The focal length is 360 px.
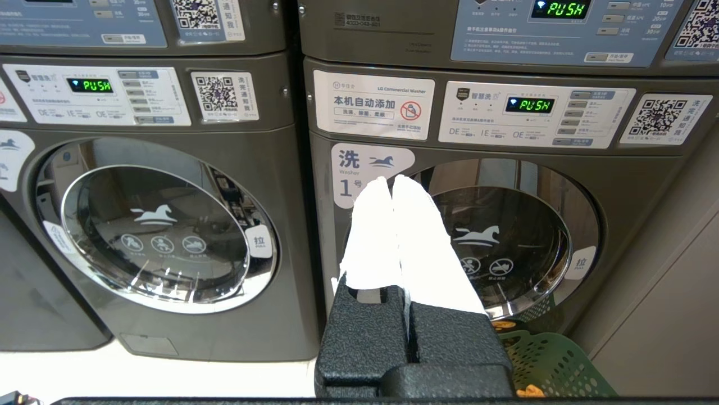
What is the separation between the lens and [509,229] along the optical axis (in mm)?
763

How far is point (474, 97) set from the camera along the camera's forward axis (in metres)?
0.562

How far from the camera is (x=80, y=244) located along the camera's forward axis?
86.7 centimetres

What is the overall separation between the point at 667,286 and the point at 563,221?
0.303 m

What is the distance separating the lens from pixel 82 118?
642 mm

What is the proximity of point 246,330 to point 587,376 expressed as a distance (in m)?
0.931

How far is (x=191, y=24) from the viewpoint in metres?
0.544

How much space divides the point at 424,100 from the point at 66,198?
772 mm

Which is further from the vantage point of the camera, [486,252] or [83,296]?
[83,296]

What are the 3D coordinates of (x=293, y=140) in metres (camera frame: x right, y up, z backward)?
(-0.131, 0.122, -0.705)

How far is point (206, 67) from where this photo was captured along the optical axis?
0.586 m

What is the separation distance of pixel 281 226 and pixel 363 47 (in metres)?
0.439

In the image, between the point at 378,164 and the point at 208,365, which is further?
the point at 208,365

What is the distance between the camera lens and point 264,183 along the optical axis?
744mm

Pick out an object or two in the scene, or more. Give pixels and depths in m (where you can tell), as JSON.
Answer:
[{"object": "clothes", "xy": [525, 392]}, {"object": "laundry basket", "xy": [547, 359], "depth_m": 1.026}]

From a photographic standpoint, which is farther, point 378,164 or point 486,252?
point 486,252

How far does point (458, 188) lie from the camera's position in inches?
27.21

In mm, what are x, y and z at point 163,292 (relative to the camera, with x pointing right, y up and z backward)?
(-529, -233, -974)
